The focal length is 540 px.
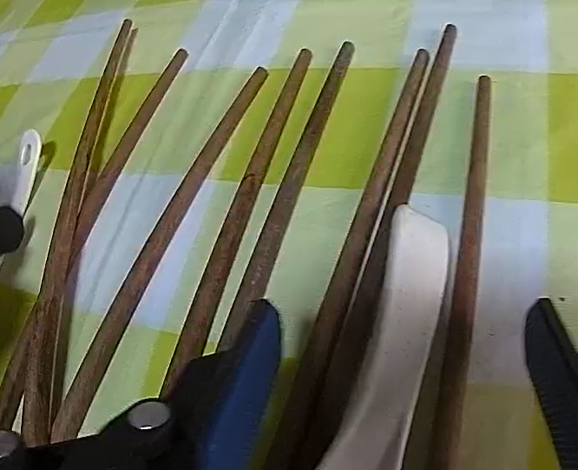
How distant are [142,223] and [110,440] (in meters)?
0.122

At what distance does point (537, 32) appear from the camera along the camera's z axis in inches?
7.27

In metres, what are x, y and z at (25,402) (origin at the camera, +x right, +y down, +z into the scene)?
(-0.089, 0.056, 0.157)

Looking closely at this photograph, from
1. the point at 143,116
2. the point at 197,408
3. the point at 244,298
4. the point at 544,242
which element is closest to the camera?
the point at 197,408

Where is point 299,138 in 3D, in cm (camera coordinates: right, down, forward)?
(0.4, -3.5, 19.3)

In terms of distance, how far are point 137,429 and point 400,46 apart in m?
0.175

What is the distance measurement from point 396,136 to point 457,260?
0.051 metres

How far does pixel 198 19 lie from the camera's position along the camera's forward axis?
0.259m

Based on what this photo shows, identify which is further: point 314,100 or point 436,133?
point 314,100

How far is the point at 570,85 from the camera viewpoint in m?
0.167

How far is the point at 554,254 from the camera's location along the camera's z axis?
5.52 inches

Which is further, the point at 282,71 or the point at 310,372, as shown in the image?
the point at 282,71

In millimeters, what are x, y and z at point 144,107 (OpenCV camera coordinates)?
(-65, -54, 226)

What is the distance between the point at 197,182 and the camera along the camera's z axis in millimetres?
196

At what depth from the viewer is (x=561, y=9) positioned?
188mm

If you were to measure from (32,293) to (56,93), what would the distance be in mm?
123

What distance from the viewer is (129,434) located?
8.3 centimetres

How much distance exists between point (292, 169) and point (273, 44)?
0.245ft

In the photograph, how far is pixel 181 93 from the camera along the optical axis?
229 millimetres

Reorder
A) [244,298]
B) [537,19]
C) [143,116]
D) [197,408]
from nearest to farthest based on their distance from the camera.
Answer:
[197,408]
[244,298]
[537,19]
[143,116]

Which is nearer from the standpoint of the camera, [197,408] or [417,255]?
[197,408]

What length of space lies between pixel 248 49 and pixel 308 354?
14.3 cm

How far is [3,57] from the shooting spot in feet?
1.060
